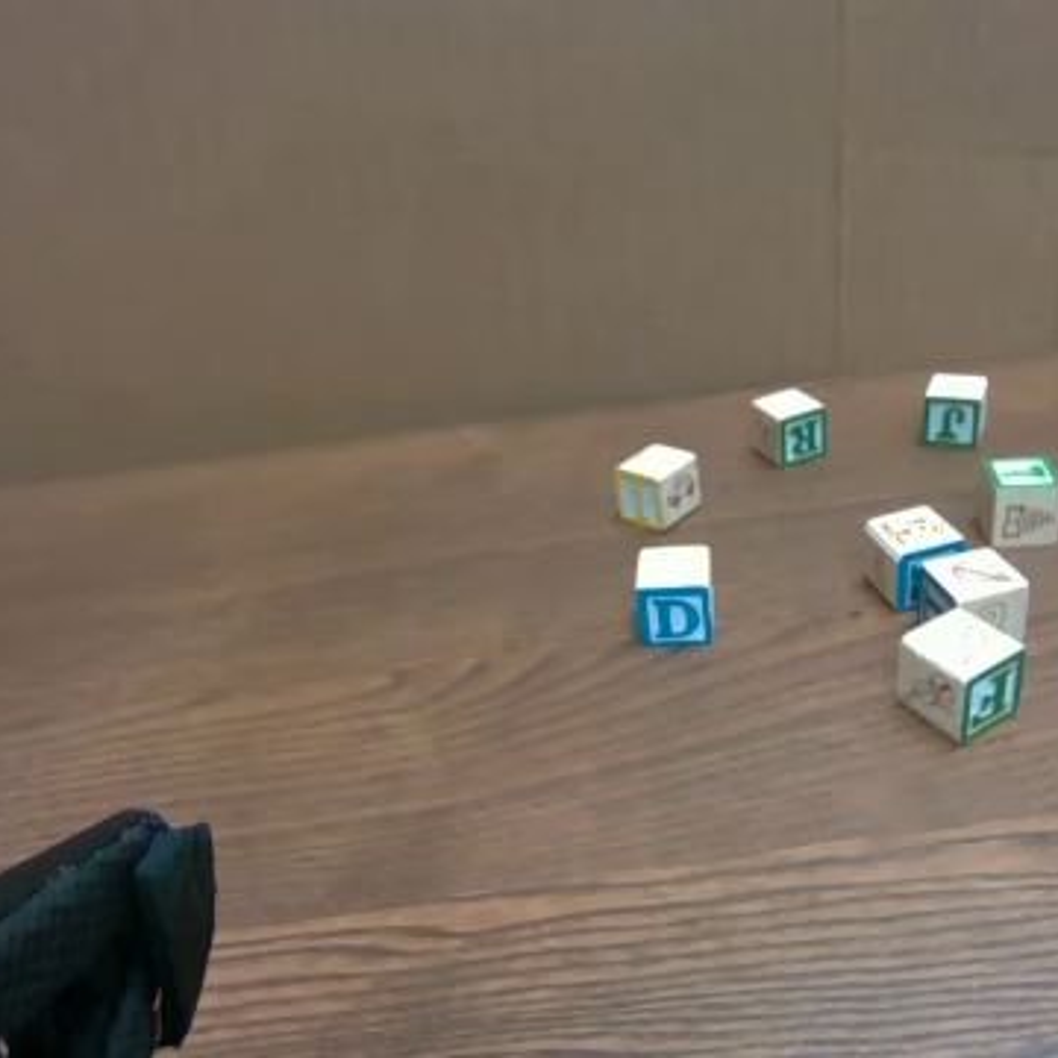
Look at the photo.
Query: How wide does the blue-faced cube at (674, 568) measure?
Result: 29 mm.
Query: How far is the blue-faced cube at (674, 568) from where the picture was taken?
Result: 387 mm.
